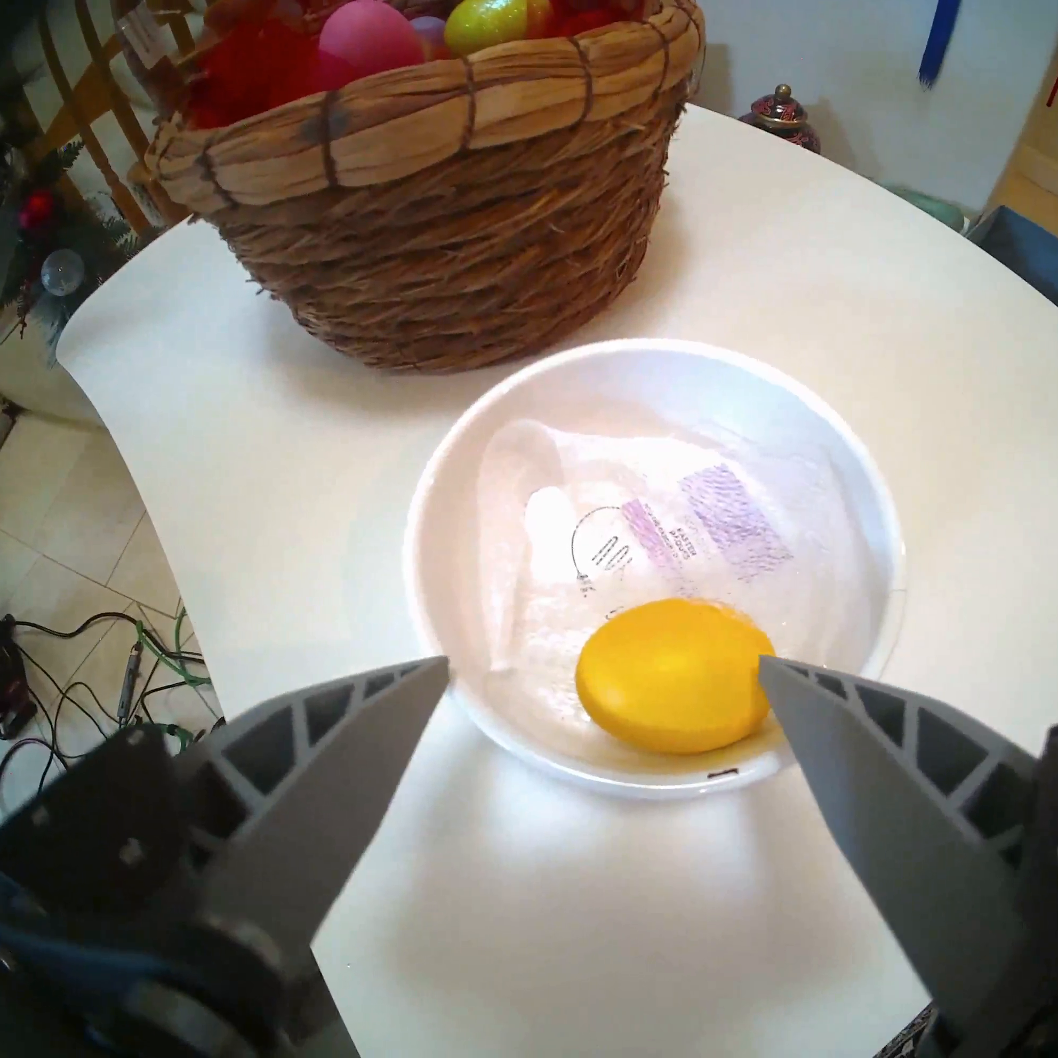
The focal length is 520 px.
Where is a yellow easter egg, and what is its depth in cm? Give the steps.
Position in the image: (667, 678)
Edge pixels: (667, 752), (680, 598)
Apparent size = sqrt((680 - 667)^2 + (752 - 598)^2) = 155 px
Physical size ≈ 3.8 cm
Distance from the camera = focal length * physical size / apparent size = 520 * 3.8 / 155 = 12.7 cm
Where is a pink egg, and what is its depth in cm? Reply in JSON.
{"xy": [369, 34], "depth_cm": 14.7}
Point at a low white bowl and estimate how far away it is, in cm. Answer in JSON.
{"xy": [686, 383], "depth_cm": 17.7}
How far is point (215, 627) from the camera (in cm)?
18.7
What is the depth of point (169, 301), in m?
0.287
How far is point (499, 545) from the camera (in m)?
0.165
